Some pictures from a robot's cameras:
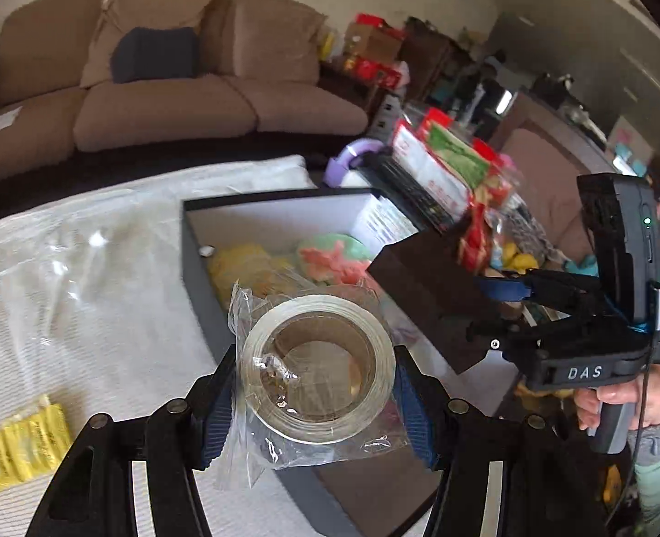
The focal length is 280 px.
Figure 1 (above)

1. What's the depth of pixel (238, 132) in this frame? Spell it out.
thirty-four inches
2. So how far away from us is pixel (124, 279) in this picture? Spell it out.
eleven inches
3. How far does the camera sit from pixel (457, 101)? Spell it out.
ninety-two inches
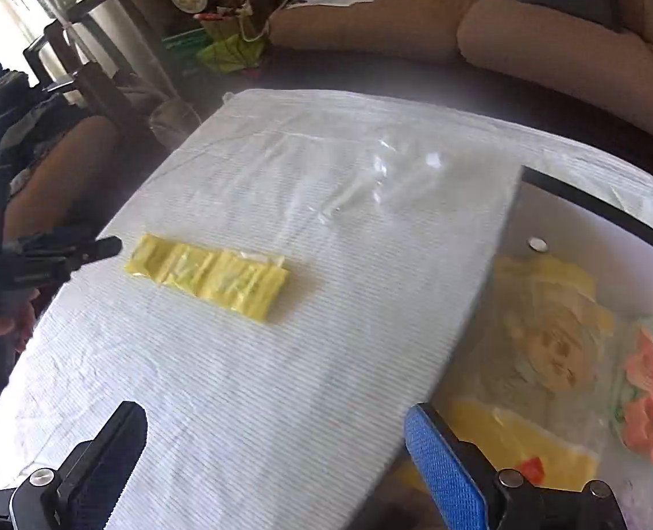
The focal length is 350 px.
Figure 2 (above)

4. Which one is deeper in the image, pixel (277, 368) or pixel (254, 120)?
pixel (254, 120)
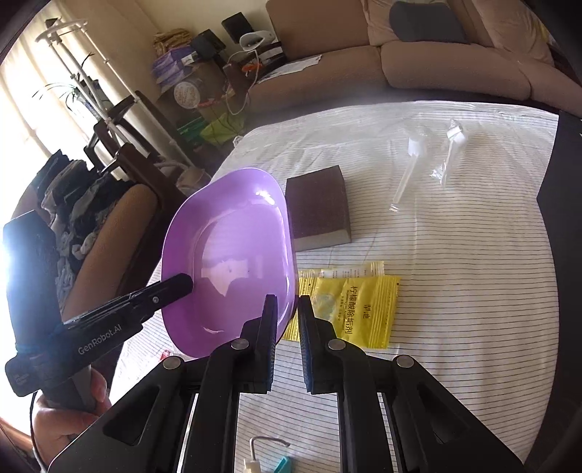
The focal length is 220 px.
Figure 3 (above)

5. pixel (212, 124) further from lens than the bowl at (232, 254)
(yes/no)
yes
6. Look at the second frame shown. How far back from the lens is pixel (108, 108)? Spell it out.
thirty-two inches
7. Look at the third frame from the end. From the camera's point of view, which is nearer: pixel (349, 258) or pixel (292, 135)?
pixel (349, 258)
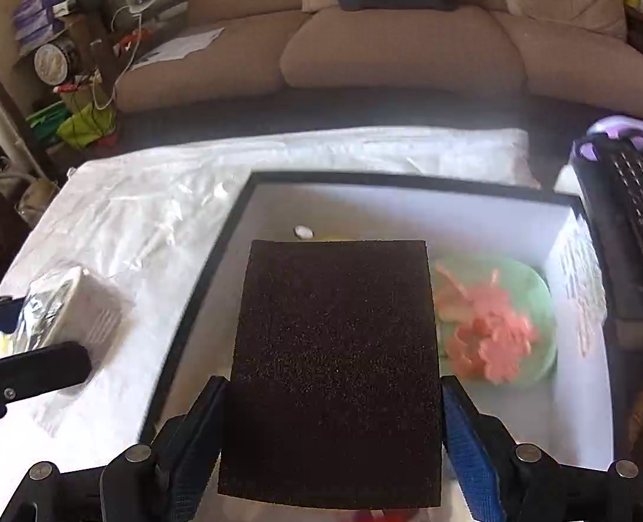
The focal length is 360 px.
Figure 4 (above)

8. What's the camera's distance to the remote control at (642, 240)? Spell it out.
eight inches
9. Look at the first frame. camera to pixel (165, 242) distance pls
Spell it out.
thirteen inches
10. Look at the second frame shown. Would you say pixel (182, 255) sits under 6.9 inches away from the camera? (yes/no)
no
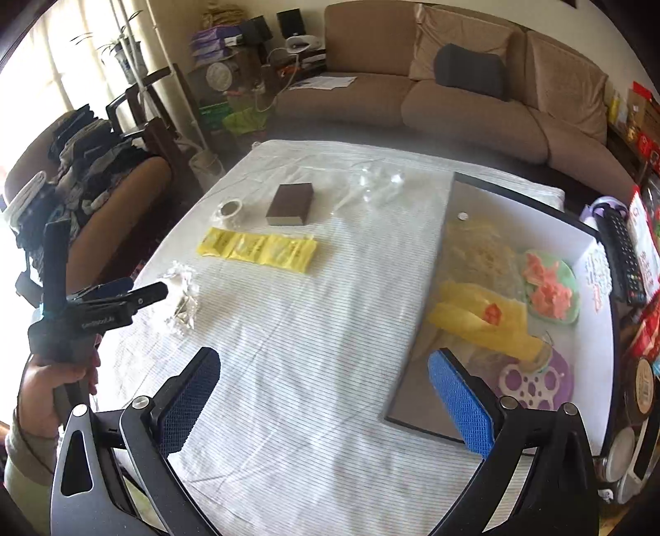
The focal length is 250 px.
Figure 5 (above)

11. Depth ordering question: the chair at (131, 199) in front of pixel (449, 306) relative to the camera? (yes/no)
no
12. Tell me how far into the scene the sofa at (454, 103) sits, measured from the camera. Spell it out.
twenty-nine inches
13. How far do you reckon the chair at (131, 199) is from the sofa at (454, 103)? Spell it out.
fifty-one inches
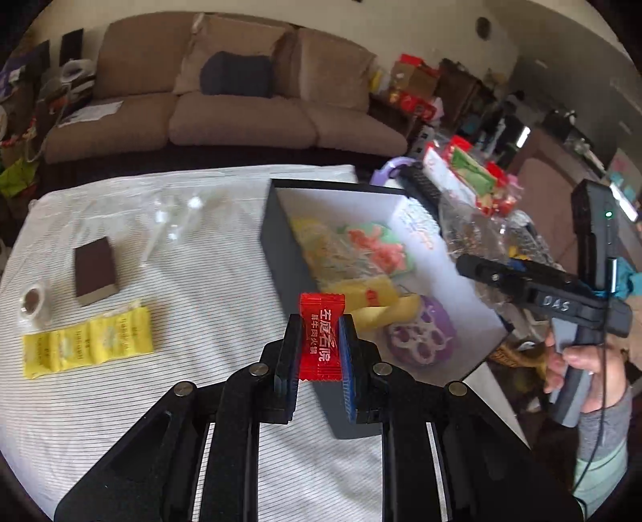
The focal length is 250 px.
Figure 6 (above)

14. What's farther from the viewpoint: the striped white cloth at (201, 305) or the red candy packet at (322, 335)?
the striped white cloth
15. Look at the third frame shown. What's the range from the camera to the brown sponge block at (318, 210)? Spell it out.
nine inches
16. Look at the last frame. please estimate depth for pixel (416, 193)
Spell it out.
nineteen inches
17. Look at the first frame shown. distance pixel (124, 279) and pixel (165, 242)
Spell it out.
three inches
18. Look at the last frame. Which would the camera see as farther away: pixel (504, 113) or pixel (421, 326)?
pixel (504, 113)
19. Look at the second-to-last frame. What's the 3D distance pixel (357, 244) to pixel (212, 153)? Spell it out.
forty-eight inches
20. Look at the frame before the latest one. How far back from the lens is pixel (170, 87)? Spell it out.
forty-two inches
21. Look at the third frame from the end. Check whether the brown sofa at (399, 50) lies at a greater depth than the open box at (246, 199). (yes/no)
yes
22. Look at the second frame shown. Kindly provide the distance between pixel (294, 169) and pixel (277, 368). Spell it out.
ten inches
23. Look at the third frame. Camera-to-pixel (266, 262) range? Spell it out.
six inches
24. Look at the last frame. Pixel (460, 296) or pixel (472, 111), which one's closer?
pixel (460, 296)
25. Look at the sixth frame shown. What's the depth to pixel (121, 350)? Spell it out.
eight inches
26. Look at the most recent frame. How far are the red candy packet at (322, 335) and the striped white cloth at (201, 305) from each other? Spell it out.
nine inches
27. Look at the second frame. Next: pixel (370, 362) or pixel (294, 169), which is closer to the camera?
pixel (370, 362)
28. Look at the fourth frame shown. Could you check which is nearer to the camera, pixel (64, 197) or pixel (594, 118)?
pixel (64, 197)
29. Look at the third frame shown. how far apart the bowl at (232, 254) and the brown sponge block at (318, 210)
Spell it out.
four inches
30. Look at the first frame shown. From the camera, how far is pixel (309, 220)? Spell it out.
fifteen inches
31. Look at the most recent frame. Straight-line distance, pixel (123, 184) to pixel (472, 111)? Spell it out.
one hundred seven inches
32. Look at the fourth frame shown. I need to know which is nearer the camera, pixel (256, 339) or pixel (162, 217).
pixel (256, 339)
